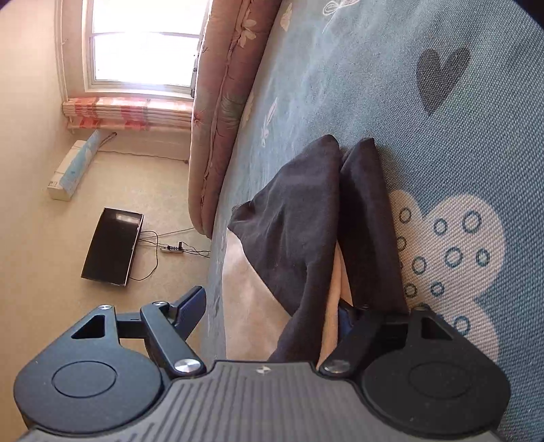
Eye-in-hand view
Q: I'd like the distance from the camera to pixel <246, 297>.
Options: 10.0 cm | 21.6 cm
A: 21.6 cm
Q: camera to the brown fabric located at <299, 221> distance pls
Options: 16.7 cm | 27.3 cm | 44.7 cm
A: 16.7 cm
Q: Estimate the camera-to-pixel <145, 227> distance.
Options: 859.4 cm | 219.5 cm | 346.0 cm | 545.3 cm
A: 219.5 cm
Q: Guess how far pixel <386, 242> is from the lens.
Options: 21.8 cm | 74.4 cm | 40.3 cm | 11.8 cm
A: 11.8 cm
